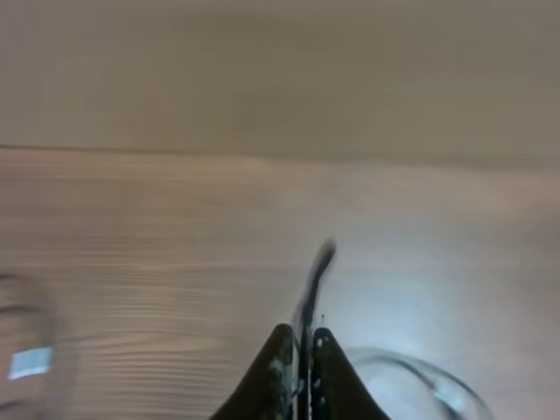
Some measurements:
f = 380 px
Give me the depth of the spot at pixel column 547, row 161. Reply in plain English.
From where the picture was taken, the spot at pixel column 547, row 161 is about 0.520 m away.
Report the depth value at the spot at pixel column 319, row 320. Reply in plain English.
From where the picture was taken, the spot at pixel column 319, row 320 is about 0.451 m away.
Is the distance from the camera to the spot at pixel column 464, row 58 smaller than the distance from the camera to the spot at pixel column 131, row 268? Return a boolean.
true
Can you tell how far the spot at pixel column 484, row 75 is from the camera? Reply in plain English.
In camera coordinates, the spot at pixel column 484, row 75 has a depth of 0.398 m.
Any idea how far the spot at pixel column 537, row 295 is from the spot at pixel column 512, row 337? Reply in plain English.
The segment joining the spot at pixel column 537, row 295 and the spot at pixel column 512, row 337 has a length of 0.065 m.
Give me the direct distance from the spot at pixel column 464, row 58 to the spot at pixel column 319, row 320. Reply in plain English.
A straight line from the spot at pixel column 464, row 58 to the spot at pixel column 319, row 320 would be 0.331 m long.
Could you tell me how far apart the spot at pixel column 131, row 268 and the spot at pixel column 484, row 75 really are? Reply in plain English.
The actual distance between the spot at pixel column 131, row 268 and the spot at pixel column 484, row 75 is close to 0.475 m.
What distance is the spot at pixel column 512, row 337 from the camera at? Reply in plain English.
The camera sees the spot at pixel column 512, row 337 at a depth of 0.430 m.
